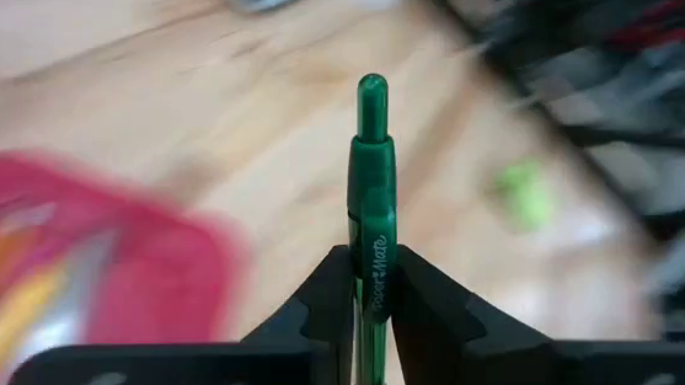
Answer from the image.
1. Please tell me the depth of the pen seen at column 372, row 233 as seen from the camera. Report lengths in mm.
about 87 mm
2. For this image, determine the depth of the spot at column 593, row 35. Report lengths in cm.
about 54 cm
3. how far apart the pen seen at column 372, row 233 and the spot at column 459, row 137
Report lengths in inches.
about 17 in
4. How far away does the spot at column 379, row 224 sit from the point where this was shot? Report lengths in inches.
about 3 in
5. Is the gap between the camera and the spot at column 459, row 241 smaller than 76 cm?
yes
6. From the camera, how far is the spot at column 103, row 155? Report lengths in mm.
about 251 mm
